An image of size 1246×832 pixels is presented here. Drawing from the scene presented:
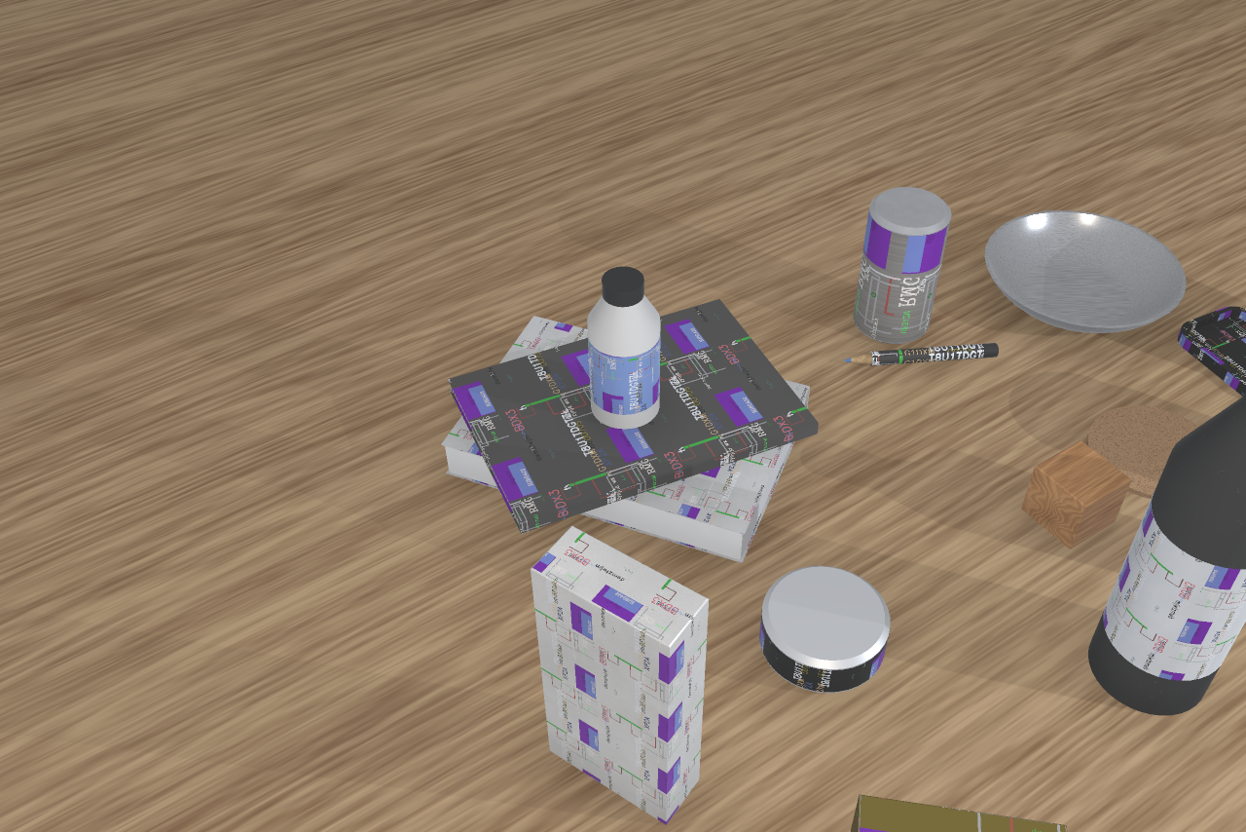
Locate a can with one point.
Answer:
(900, 264)

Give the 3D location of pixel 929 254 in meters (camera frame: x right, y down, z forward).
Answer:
(0.248, -0.131, 0.992)

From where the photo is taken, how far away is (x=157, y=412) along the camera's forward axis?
3.320ft

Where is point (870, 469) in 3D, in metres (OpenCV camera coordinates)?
(0.193, 0.041, 0.954)

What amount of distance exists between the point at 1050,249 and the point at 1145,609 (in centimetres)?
48.4

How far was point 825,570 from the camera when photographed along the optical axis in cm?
83.8

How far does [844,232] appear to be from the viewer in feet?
3.868

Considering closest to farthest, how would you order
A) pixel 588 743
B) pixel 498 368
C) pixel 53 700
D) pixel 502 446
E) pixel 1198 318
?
pixel 588 743 < pixel 53 700 < pixel 502 446 < pixel 498 368 < pixel 1198 318

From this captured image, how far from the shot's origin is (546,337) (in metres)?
1.023

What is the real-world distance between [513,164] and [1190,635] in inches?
31.84

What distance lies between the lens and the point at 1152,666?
0.764 meters

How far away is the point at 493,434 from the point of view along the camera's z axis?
92.5 cm

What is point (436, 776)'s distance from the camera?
0.769 metres

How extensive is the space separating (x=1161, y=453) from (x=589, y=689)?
527 millimetres

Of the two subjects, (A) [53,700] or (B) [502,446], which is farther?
(B) [502,446]

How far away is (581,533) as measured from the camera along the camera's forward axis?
2.195ft

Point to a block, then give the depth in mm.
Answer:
(1076, 494), 867 mm

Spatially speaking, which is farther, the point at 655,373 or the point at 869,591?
the point at 655,373

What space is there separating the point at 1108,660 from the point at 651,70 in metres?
0.878
